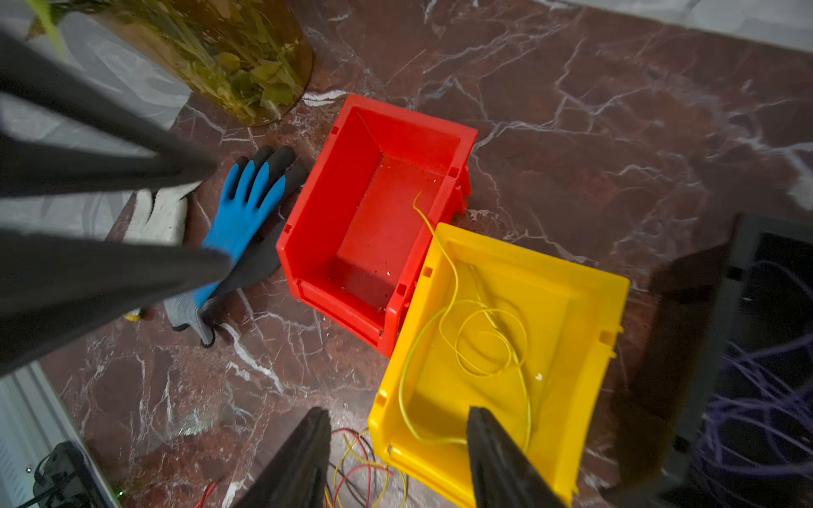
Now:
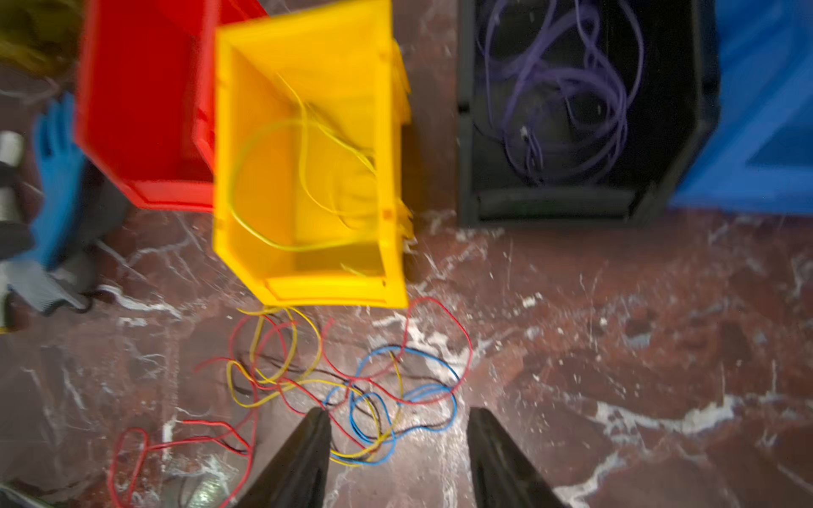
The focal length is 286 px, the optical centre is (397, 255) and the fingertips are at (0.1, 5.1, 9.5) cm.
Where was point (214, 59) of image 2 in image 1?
[428, 247]
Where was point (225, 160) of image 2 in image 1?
[405, 344]
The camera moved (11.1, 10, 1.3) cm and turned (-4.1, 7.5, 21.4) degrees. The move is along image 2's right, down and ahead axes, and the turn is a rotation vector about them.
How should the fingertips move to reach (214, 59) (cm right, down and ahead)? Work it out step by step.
In image 1: (428, 247)
Lens distortion: small
With the camera's turn undone = (428, 247) rotated by (4.1, -7.5, -21.4) degrees = (383, 223)
Shift in x = 383 - 214 = 169 px
Pixels from centre = 383 - 397 = -14 px
Depth = (focal length · move right - pixels from centre · move ahead) / shift = (286 · 11.1 - (-14) · 1.3) / 169 = (3174.6 - (-18.2)) / 169 = 3192.8 / 169 = 18.9 cm
Right of the camera ≈ -12.1 cm
Down from the camera ≈ -12.2 cm
Offset = (right, down, depth) - fingertips = (-12.1, -12.2, 18.9) - (0.1, 5.1, 9.5) = (-12.2, -17.3, 9.4) cm
Between the fingers? no
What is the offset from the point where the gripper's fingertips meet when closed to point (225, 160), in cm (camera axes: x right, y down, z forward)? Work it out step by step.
In image 1: (405, 344)
Lens distortion: small
With the camera's turn undone = (405, 344) rotated by (4.1, -7.5, -21.4) degrees = (396, 320)
Shift in x = 396 - 225 = 171 px
Pixels from centre = 396 - 397 = -1 px
Depth = (focal length · move right - pixels from centre · move ahead) / shift = (286 · 11.1 - (-1) · 1.3) / 171 = (3174.6 - (-1.3)) / 171 = 3175.9 / 171 = 18.6 cm
Right of the camera ≈ -11.3 cm
Down from the camera ≈ -5.8 cm
Offset = (right, down, depth) - fingertips = (-11.3, -5.8, 18.6) - (0.1, 5.1, 9.5) = (-11.4, -10.9, 9.1) cm
Between the fingers? no
